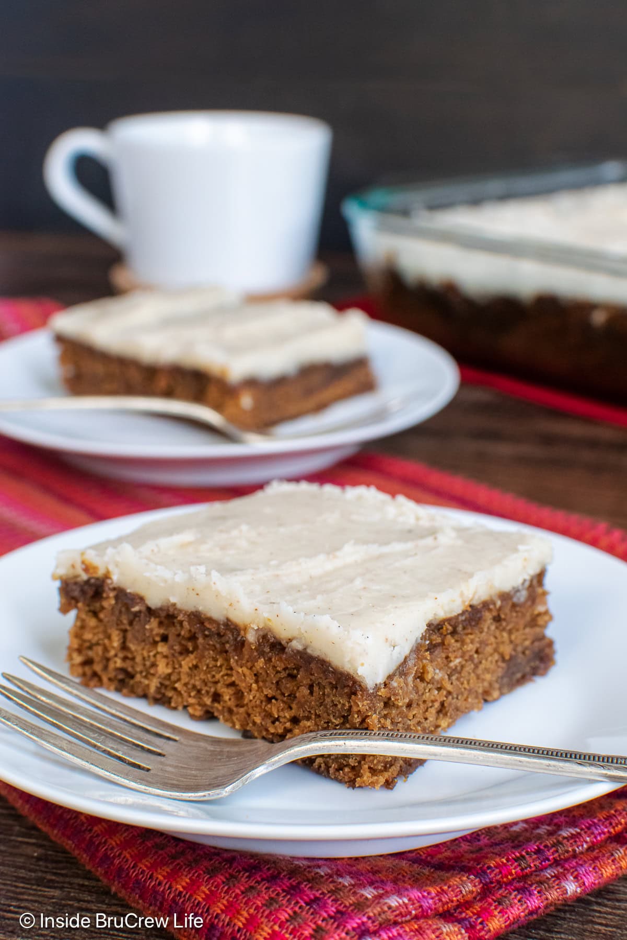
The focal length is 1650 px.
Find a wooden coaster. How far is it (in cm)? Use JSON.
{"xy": [291, 293], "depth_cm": 64.7}
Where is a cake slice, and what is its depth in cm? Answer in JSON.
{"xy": [311, 615], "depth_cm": 34.0}
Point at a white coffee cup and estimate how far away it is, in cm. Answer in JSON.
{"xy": [204, 196], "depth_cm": 61.1}
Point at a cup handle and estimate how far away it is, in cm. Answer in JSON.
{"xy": [71, 185], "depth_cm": 65.6}
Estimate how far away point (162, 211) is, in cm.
61.6
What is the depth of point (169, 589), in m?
0.360
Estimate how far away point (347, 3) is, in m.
0.791
